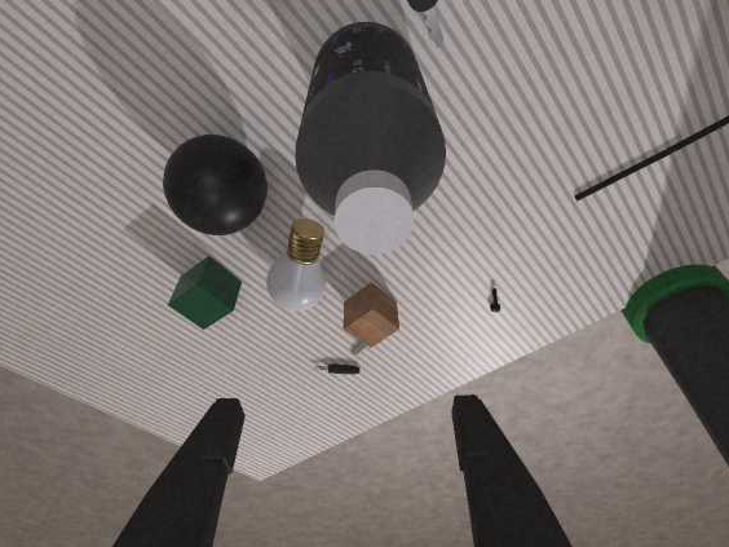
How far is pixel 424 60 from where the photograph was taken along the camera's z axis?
28.9 centimetres

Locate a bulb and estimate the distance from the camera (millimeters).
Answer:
(299, 269), 348 millimeters

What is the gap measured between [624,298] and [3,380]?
1911 mm

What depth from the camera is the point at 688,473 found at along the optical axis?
2.112 metres

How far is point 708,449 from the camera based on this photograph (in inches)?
77.34

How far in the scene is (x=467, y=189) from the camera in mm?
349

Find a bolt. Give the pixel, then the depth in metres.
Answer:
(495, 303), 0.419 metres

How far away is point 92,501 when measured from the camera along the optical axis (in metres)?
2.171

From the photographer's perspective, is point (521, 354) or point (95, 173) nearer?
point (95, 173)

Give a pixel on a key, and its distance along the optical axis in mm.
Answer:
(425, 1), 266 mm

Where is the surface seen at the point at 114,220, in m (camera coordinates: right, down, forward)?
(-0.200, -0.042, 0.362)

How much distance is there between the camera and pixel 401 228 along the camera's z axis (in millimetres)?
170

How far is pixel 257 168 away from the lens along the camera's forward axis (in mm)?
296

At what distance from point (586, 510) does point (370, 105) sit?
280.2 centimetres

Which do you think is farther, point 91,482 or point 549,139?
point 91,482

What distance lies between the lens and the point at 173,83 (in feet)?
0.971

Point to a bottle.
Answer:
(369, 137)

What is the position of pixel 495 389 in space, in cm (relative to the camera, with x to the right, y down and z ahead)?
(48.5, 43.0, 165.0)

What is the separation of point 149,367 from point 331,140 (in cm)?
39.9

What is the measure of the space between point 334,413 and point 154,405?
0.210 m

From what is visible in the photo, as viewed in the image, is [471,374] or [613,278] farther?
[471,374]

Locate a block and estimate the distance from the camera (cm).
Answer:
(206, 292), 36.3 cm

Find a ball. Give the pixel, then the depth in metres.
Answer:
[215, 185], 0.275 metres
